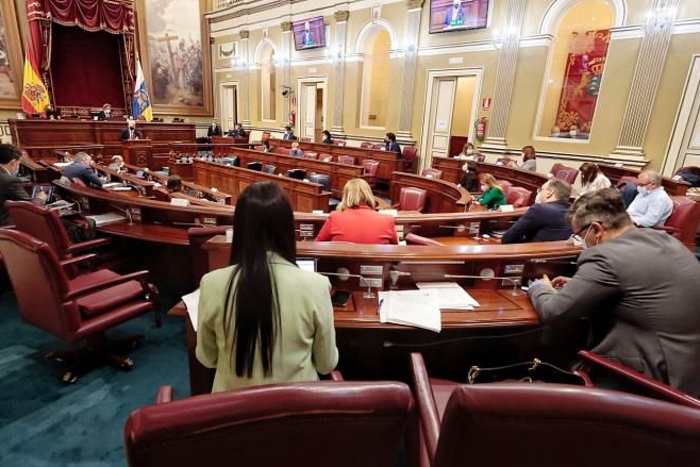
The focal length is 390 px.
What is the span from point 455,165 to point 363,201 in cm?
589

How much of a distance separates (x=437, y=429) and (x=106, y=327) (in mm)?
2032

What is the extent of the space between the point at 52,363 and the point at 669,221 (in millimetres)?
6170

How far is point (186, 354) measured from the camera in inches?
106

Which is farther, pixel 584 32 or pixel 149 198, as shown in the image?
pixel 584 32

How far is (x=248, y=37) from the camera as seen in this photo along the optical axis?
46.9 ft

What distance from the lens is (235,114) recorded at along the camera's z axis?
52.4ft

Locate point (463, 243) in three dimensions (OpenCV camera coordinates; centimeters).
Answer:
(99, 9, 344)

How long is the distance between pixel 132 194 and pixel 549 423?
16.6 ft

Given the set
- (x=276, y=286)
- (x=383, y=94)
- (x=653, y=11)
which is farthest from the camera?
(x=383, y=94)

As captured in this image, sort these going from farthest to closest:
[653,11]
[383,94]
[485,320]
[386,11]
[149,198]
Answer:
[383,94]
[386,11]
[653,11]
[149,198]
[485,320]

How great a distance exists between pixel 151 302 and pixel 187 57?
583 inches

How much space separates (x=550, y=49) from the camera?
822 cm

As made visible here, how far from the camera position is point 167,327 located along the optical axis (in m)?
3.03

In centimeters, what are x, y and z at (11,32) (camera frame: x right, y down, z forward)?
(-930, -550, 1039)

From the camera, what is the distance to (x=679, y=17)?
6733 mm

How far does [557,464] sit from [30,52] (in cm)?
1452

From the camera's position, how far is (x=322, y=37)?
12.1 metres

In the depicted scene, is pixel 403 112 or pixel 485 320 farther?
pixel 403 112

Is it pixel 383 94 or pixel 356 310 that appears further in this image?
pixel 383 94

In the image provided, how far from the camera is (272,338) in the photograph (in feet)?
3.81

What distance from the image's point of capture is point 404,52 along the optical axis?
10.5 metres

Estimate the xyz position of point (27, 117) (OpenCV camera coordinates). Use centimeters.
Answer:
(-896, -320, 1047)
